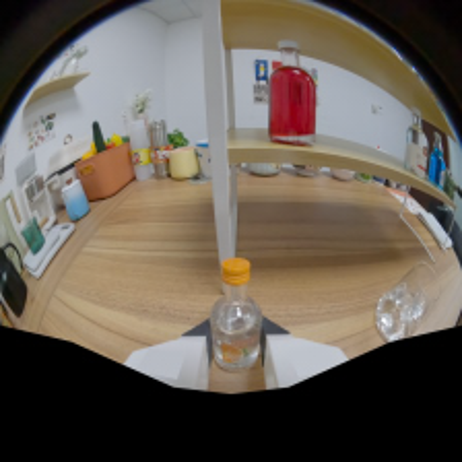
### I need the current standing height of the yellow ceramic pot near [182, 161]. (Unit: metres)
It's 0.090 m tall.

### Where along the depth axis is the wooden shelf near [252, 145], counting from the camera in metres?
The depth is 0.113 m.

